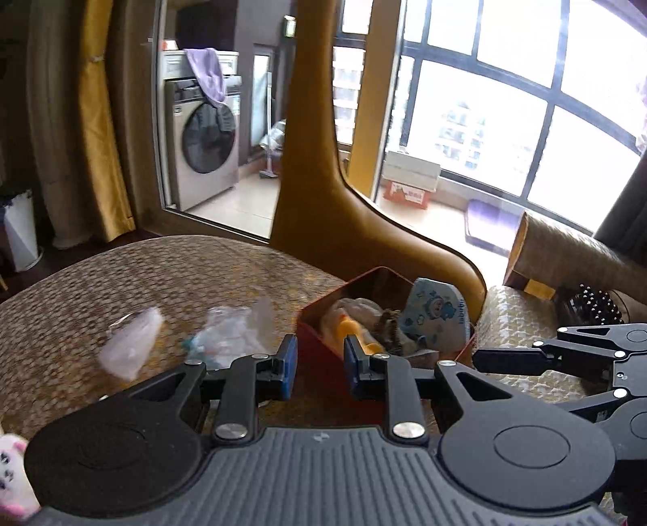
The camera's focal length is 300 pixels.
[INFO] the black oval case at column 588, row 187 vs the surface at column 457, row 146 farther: no black oval case in this image
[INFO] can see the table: true
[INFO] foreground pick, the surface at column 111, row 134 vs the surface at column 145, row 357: surface at column 145, row 357
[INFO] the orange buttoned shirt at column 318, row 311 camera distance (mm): can't see any orange buttoned shirt
